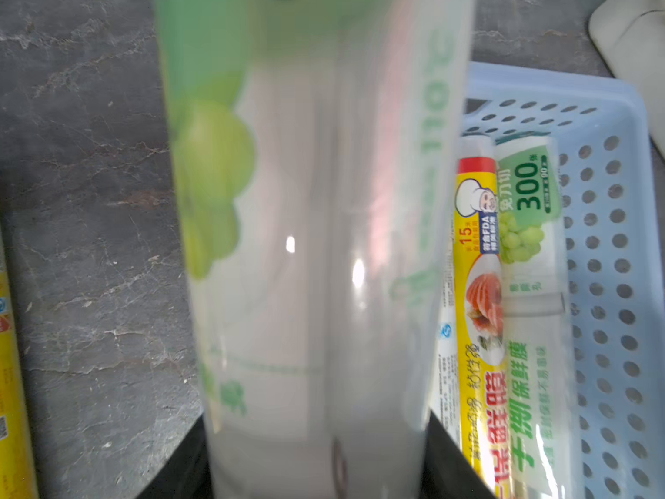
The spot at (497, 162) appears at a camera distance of 221 millimeters.
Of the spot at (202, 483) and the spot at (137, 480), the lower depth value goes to the spot at (202, 483).
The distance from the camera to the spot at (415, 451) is 69 millimeters.
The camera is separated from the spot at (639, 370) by 193 millimeters.
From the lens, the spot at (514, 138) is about 212 millimeters away.
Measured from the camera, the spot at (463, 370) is 205 millimeters away.
